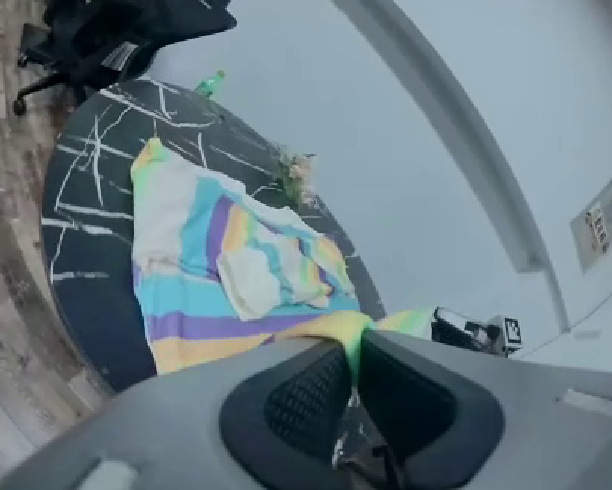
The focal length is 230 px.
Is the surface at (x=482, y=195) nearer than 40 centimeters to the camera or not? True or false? false
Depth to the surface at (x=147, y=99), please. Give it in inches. 12.1 inches
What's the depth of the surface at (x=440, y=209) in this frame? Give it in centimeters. 100.8 centimeters
